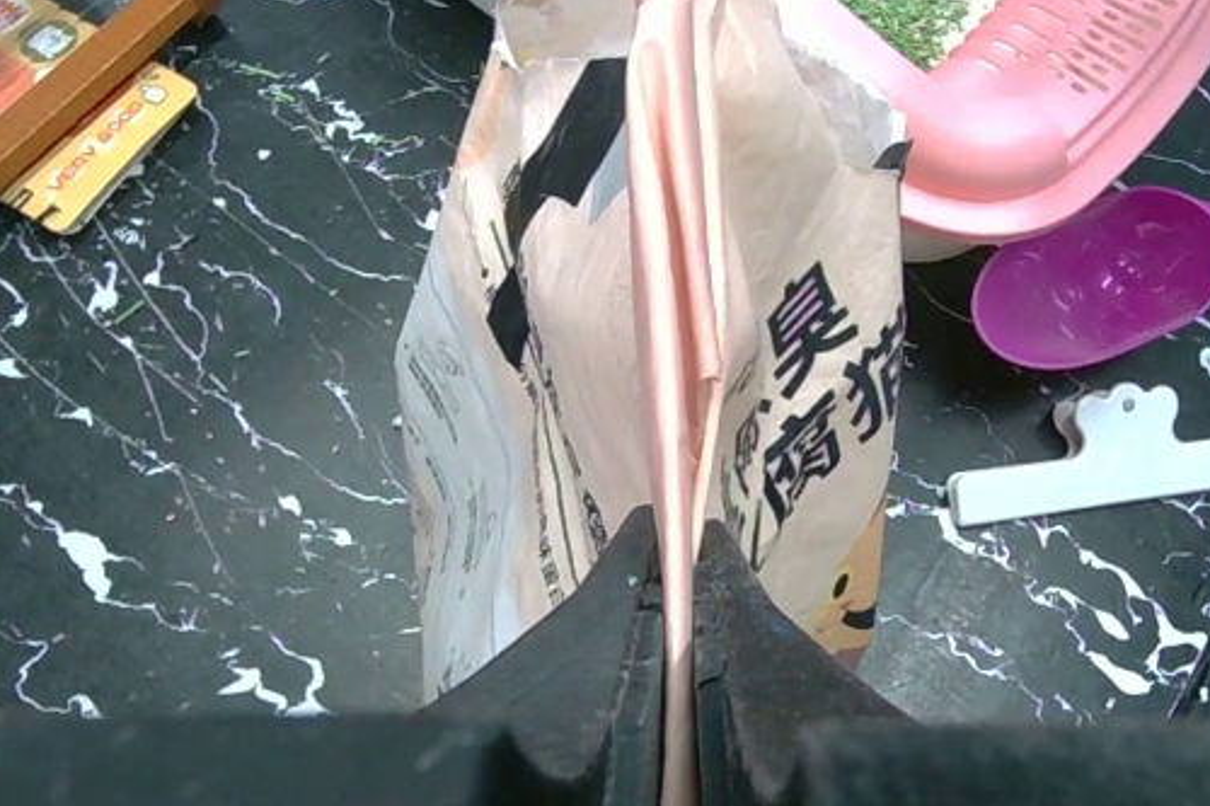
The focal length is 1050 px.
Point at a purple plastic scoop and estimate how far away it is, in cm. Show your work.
Position in the image: (1109, 279)
Endpoints: (1144, 187), (1204, 314)
Apparent size = √((1204 - 1144)² + (314 - 187)²) = 140 px
True size ≈ 5.7 cm
Distance = focal length · true size / apparent size = 1050 · 5.7 / 140 = 42.8 cm
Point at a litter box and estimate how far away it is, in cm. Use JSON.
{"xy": [1044, 102], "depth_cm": 36.1}
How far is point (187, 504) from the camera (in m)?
0.368
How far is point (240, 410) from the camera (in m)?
0.382
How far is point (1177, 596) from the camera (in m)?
0.405
